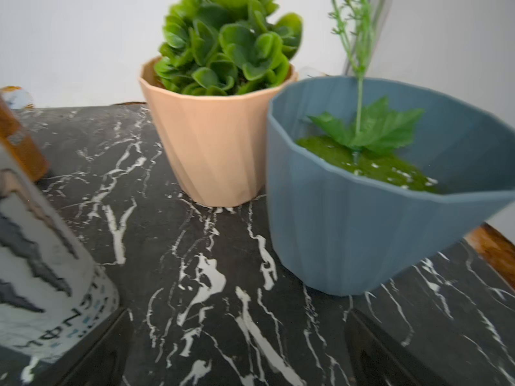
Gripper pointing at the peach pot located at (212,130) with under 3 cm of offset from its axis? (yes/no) No.
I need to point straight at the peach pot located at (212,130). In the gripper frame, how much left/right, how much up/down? 2.1 cm to the left; 5.6 cm up.
